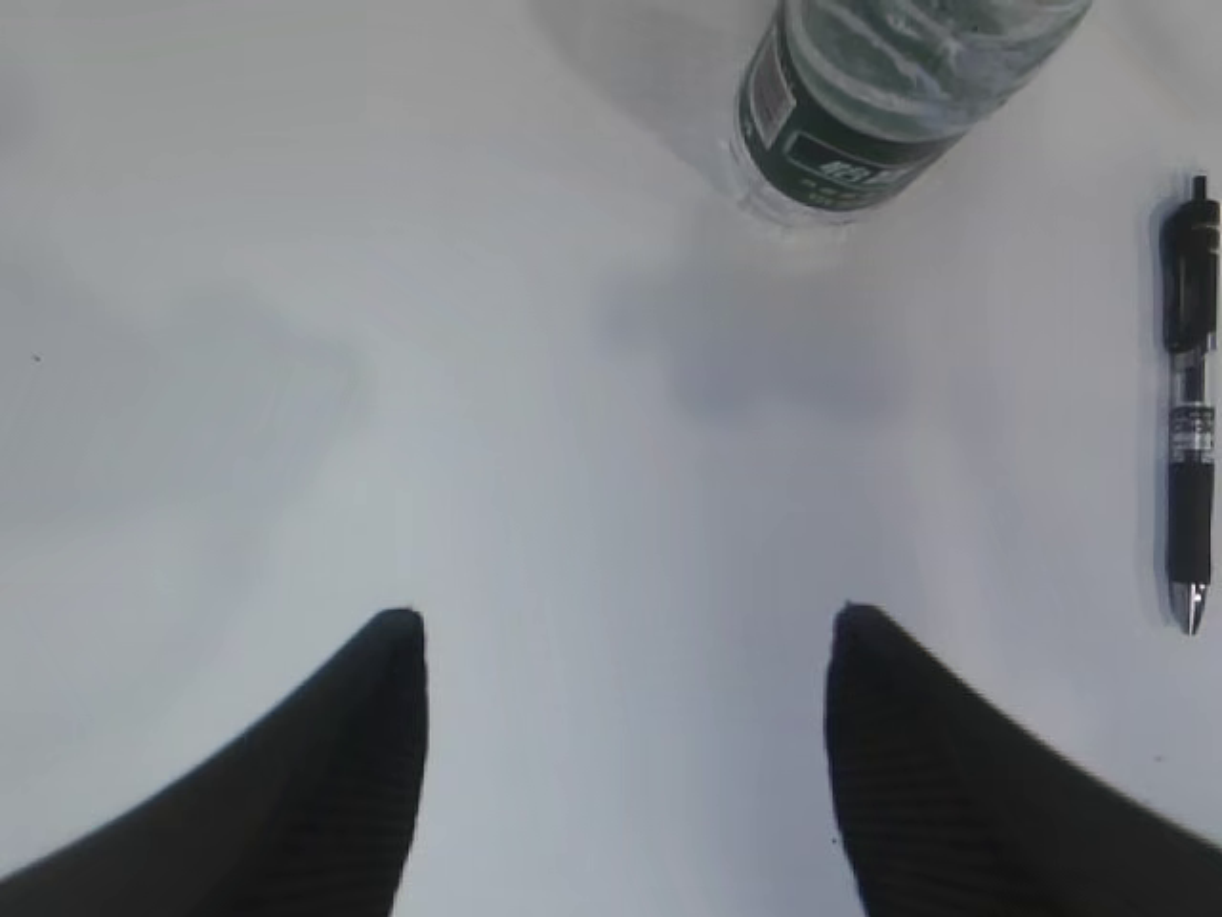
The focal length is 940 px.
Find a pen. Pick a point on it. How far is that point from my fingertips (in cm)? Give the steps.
Where the fingertips would meet: pixel (628, 675), depth ≈ 12.0 cm
Pen: pixel (1188, 409), depth ≈ 29.1 cm
Ahead = object depth - fingertip depth = 29.1 - 12.0 = 17.1 cm
Right of the fingertips ≈ 17.5 cm
Down from the fingertips ≈ -3.7 cm
Distance = √(ahead² + right² + down²) = √(17.1² + 17.5² + (-3.7)²) = 24.7 cm
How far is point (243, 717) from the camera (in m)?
0.27
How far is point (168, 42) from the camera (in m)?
0.28
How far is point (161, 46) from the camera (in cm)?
27.9
